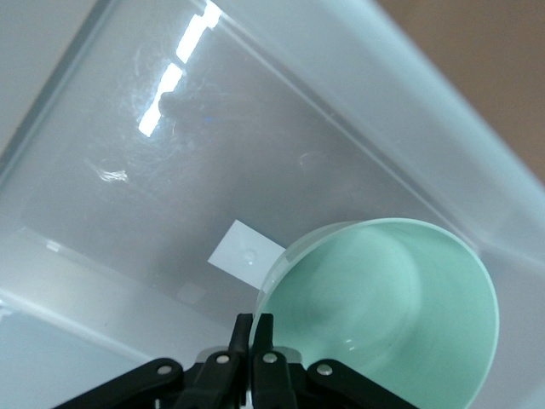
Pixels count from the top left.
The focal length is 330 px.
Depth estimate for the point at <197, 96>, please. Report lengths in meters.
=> 0.19 meters
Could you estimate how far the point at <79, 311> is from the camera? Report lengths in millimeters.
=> 216 millimeters
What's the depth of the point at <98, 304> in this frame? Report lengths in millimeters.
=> 217 millimeters
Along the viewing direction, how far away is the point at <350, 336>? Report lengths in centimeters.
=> 21 centimeters
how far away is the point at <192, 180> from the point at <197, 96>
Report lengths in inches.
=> 2 inches
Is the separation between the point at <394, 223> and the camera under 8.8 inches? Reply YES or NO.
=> YES
